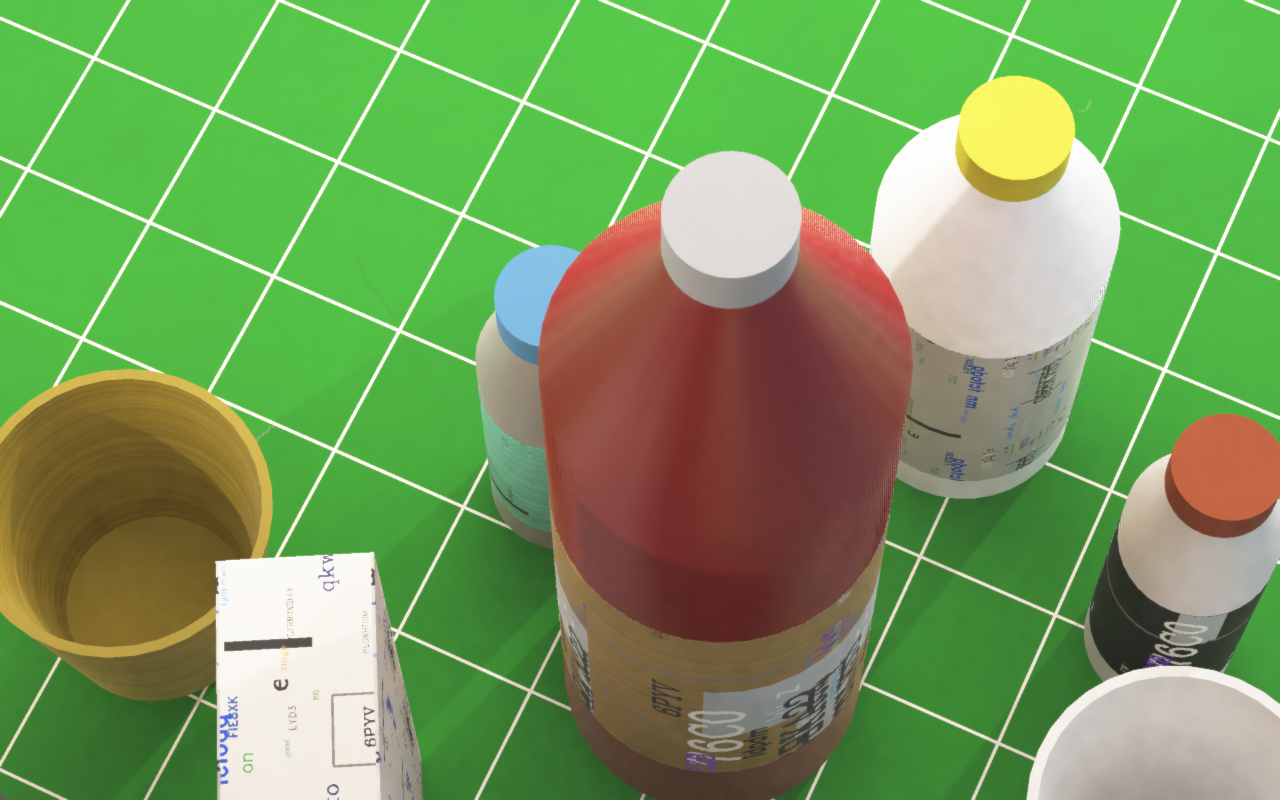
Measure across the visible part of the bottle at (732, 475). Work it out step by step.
Physical span ≈ 8.4 cm
Edges: (547, 475), (895, 475)
Span in the image = 895 - 547 = 348 px
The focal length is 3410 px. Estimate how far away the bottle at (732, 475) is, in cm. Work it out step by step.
Depth = focal length * physical span / span in the image = 3410 * 8.4 / 348 = 82.3 cm
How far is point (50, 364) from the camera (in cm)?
105.4
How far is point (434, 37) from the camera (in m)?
1.097
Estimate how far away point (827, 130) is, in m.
1.083
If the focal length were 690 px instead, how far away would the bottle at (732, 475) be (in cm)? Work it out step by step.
Depth = focal length * physical span / span in the image = 690 * 8.4 / 348 = 16.7 cm
